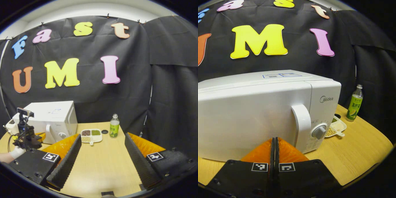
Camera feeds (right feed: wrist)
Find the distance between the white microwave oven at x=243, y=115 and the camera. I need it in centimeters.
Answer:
10.2 cm
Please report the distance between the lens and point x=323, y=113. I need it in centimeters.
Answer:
16.3 cm
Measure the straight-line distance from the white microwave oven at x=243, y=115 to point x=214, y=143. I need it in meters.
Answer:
0.098 m
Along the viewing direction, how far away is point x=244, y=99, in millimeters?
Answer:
95 mm
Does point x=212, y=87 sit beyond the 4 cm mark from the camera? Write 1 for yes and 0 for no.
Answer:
1
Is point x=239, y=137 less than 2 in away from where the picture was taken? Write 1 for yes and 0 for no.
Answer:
0
